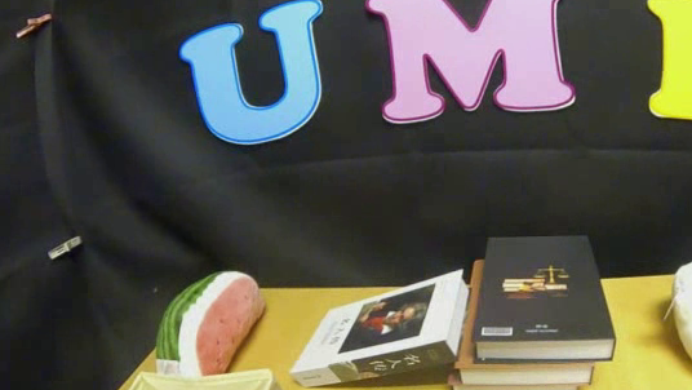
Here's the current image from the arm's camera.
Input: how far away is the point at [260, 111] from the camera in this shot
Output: About 864 mm from the camera.
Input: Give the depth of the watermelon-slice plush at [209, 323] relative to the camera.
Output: 668 mm from the camera.
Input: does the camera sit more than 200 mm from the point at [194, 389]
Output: Yes.
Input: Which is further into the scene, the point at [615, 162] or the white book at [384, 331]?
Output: Probably the point at [615, 162].
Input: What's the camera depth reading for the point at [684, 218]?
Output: The point at [684, 218] sits about 671 mm away.
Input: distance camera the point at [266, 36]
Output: It's roughly 803 mm from the lens.
